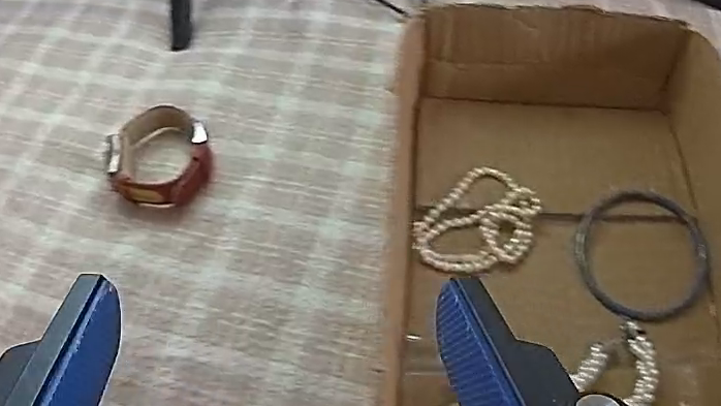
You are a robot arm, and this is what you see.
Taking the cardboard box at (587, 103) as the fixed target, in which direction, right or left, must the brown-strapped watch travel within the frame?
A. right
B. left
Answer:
A.
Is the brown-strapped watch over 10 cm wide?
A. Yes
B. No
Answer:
B.
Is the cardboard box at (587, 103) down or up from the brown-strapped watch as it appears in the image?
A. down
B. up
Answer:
B.
